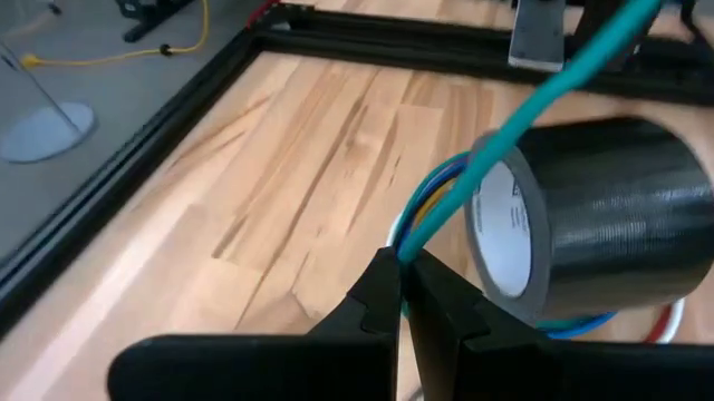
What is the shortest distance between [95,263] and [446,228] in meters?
0.26

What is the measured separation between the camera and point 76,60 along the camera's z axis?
203.0 cm

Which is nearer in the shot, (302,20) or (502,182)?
(502,182)

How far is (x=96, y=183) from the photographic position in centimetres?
28.2

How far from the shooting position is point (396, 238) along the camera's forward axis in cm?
24.4

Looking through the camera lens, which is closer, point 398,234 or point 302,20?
point 398,234

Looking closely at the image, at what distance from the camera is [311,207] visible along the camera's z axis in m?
0.28

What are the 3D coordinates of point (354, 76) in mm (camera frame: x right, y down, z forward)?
(-7, -137, 386)

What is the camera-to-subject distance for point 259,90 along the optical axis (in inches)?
14.92

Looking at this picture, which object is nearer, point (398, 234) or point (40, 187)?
point (398, 234)

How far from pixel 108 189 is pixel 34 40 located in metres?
2.84

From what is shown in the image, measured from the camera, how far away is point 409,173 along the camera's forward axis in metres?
0.30

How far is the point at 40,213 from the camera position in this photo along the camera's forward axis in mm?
1330

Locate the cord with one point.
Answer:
[524,111]

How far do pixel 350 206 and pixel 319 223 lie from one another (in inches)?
1.08

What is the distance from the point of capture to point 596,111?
0.33 metres

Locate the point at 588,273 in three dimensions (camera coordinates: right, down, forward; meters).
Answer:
(0.097, 0.030, 0.152)

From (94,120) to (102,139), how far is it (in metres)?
0.16
